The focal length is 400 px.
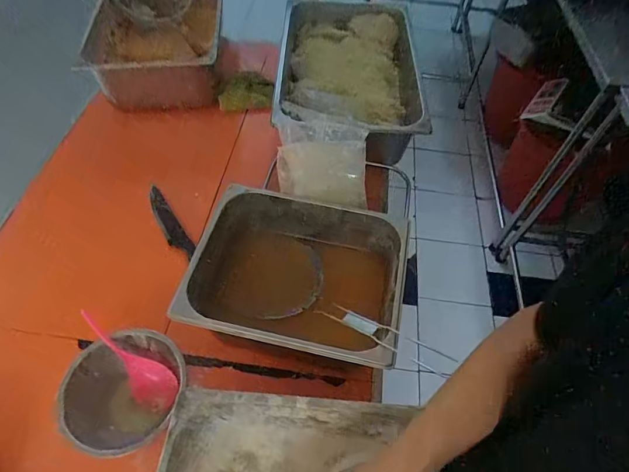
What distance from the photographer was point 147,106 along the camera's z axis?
985 millimetres

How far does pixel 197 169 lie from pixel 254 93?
28.7cm

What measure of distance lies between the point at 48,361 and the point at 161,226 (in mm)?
304

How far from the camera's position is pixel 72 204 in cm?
81.2

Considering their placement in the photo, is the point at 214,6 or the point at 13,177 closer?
the point at 214,6

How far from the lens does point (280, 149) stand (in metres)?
0.716

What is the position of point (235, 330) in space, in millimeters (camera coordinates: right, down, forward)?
(-107, 129, 546)

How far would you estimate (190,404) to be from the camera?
494mm

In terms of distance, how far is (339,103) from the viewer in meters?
0.925

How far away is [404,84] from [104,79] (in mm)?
699

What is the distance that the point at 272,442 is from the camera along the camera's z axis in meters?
0.590

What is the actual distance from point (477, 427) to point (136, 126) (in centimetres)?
101.6

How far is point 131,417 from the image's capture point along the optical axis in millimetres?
592

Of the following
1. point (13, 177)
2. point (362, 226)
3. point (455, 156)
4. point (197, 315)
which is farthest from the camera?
point (13, 177)

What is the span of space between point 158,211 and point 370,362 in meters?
0.552

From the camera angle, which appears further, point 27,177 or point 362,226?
point 27,177

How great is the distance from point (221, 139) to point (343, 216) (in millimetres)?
511

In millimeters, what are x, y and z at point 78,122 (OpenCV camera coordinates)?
(-624, -300, 1063)

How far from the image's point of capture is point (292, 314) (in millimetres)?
664

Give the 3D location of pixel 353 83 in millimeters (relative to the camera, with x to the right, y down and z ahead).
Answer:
(99, -385, 1013)

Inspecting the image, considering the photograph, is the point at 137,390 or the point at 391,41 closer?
the point at 137,390

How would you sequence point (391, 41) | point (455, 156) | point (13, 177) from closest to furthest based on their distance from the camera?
point (455, 156)
point (391, 41)
point (13, 177)

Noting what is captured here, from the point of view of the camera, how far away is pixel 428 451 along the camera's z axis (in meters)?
0.414
